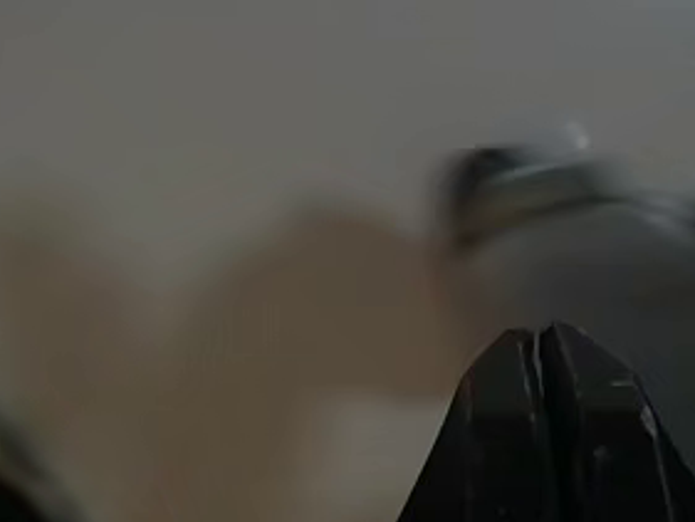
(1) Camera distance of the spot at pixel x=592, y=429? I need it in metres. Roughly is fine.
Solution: 0.08 metres
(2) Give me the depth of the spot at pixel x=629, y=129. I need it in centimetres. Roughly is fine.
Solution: 58 centimetres
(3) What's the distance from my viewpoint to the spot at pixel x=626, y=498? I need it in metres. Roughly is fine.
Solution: 0.08 metres
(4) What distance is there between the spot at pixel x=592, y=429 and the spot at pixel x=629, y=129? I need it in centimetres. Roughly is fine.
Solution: 53 centimetres
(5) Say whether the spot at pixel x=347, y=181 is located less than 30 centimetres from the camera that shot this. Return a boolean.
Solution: false
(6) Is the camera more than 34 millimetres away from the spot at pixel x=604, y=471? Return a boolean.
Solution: true
